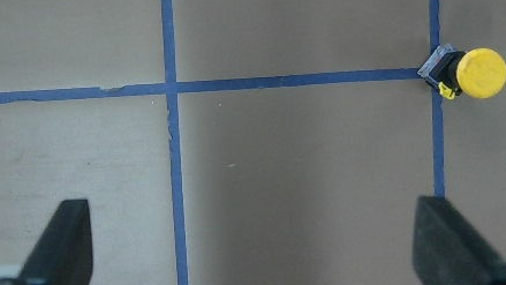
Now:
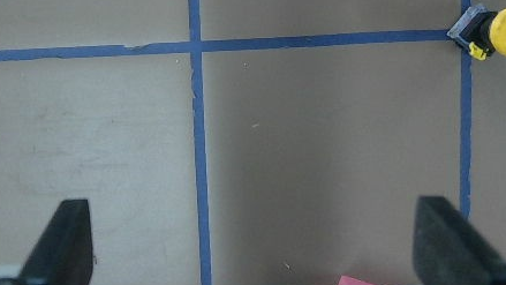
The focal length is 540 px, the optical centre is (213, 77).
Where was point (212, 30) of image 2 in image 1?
[187, 71]
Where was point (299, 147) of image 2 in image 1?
[275, 186]
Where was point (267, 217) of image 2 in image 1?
[245, 257]
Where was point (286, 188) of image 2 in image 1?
[263, 227]
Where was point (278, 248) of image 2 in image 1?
out of view
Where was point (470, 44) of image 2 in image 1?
[440, 84]
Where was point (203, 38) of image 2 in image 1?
[178, 79]
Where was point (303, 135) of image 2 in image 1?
[279, 174]
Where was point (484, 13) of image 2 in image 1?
[452, 53]
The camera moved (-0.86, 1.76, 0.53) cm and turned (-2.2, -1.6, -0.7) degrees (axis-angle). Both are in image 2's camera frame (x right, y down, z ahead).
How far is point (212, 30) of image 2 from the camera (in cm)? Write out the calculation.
Same point in image 1: (187, 71)
Lens distortion: small
Corrected for the turn = (187, 71) rotated by (2.2, 1.6, 0.7) degrees = (202, 50)
Disparity in y = 50 - 30 = 20 px
Pixels from centre = 50 - 77 = -27 px
Depth = (focal length * move down - pixels from centre * move ahead) / disparity = (540 * 1.76 - (-27) * 0.53) / 20 = (950.4 - (-14.31)) / 20 = 964.71 / 20 = 48.2 cm
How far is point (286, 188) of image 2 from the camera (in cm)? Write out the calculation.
Same point in image 1: (263, 227)
Lens distortion: small
Corrected for the turn = (263, 227) rotated by (2.2, 1.6, 0.7) degrees = (276, 206)
Disparity in y = 206 - 188 = 18 px
Pixels from centre = 206 - 77 = 129 px
Depth = (focal length * move down - pixels from centre * move ahead) / disparity = (540 * 1.76 - 129 * 0.53) / 18 = (950.4 - 68.37) / 18 = 882.03 / 18 = 49.0 cm
